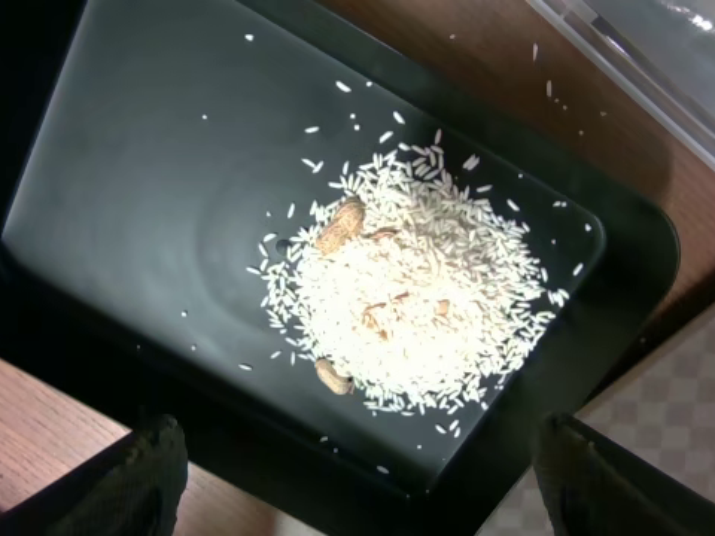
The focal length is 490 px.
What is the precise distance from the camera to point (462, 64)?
0.20 m

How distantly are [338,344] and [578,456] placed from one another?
0.16 meters

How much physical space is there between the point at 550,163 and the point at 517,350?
0.09 meters

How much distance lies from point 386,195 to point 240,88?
7.8 centimetres

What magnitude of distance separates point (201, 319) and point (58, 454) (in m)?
0.12

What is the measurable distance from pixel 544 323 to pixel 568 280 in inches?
0.89

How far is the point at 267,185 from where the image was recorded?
0.22m

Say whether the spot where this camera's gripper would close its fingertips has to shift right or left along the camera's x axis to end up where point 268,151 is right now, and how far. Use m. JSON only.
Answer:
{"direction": "left", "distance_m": 0.038}

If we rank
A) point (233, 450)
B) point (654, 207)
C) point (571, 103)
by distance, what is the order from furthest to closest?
point (233, 450), point (571, 103), point (654, 207)

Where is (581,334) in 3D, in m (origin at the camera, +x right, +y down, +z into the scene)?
(0.097, 0.029, 0.210)

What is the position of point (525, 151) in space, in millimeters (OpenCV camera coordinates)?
(68, -48, 197)

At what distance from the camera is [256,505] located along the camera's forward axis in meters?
0.26

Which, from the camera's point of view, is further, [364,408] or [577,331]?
[364,408]

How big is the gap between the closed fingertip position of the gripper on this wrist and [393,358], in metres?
0.13

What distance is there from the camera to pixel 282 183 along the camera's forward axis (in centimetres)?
21.6

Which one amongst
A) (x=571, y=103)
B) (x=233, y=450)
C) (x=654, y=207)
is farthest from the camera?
(x=233, y=450)

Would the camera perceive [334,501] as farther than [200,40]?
Yes

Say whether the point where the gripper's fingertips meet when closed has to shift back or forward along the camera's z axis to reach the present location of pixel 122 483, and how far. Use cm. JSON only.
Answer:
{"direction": "back", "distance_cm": 2.3}

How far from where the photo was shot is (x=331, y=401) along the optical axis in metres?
0.24

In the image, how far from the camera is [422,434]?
24.1 cm

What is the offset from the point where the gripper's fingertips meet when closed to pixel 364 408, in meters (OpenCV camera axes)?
(0.005, 0.036, 0.144)

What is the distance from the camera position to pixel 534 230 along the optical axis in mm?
213

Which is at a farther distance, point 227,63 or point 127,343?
point 127,343

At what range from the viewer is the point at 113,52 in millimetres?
209

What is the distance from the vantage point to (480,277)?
0.21 m

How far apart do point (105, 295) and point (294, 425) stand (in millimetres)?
114

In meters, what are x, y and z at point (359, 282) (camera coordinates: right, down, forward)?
(0.001, 0.006, 0.218)
